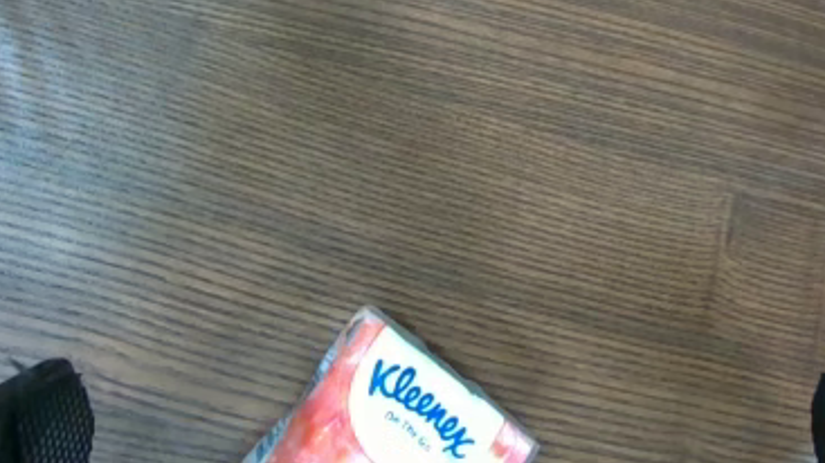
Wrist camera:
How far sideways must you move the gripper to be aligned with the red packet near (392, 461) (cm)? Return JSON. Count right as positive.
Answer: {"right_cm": -1.3}
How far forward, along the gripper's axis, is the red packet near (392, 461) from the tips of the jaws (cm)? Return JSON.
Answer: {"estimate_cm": 4.2}
